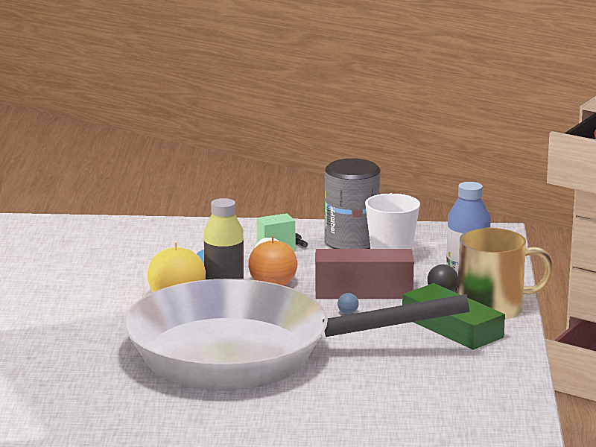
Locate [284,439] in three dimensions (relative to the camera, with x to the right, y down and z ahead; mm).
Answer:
(-15, 234, 2052)

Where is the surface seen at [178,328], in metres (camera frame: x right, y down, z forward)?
(-0.145, 0.128, 2.305)

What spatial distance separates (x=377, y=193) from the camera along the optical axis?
252.8 cm

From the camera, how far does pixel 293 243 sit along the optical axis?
253.8 centimetres

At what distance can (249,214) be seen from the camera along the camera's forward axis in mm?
5069

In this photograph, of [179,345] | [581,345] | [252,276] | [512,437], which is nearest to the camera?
[512,437]

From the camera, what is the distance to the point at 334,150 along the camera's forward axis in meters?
5.306

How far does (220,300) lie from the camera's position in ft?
7.670

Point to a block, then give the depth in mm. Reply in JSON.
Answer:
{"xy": [277, 229], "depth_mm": 2520}

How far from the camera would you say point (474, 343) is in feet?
7.415

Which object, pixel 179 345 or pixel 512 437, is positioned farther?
pixel 179 345

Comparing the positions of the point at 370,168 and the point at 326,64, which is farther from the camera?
the point at 326,64

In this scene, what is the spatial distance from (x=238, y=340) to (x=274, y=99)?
10.256ft

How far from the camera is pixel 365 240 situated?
253.6cm

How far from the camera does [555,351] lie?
4061mm

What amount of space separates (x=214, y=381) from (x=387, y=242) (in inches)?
16.34

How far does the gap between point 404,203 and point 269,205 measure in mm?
2630

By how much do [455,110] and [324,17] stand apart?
45.5cm
